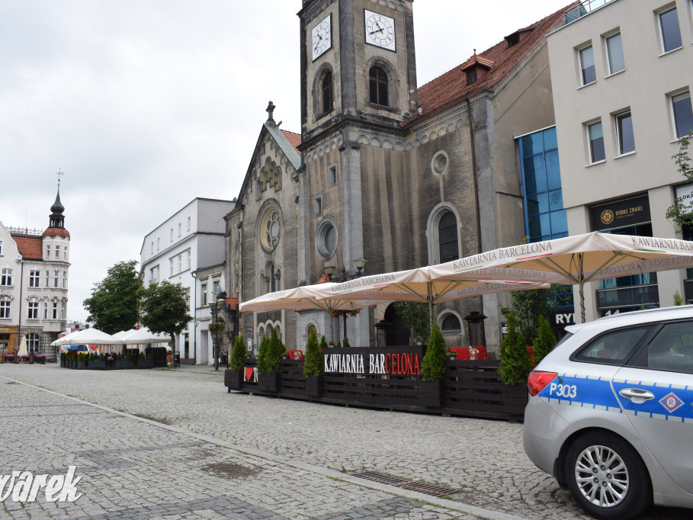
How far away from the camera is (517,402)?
35.5 feet

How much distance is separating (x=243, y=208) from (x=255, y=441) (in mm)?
33892

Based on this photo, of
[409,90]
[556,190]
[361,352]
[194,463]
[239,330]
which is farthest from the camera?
[239,330]

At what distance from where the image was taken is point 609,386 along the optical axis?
4944 millimetres

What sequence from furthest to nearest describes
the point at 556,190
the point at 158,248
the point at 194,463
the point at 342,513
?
the point at 158,248 > the point at 556,190 > the point at 194,463 > the point at 342,513

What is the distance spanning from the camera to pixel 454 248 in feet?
89.4

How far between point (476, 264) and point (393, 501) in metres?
6.58

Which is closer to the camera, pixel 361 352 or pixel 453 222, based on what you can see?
pixel 361 352

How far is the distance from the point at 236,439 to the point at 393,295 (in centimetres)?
788

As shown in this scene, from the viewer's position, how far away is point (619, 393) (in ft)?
15.9

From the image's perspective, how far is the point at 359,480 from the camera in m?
6.47

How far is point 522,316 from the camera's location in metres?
21.2

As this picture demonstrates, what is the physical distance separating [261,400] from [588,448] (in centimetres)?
1239

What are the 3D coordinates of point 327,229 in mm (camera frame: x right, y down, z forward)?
(-1006, -1592, 31708)

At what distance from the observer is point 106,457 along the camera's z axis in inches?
312

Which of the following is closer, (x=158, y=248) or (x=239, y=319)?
(x=239, y=319)

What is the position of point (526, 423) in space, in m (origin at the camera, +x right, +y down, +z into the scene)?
(1.68, 1.53, 5.61)

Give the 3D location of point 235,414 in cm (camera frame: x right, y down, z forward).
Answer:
(-243, 337, 1311)

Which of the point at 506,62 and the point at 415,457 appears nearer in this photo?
the point at 415,457

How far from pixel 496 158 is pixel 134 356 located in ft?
105

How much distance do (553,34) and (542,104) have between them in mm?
5191

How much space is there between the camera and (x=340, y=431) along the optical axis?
10.4m

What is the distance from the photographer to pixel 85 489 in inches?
243
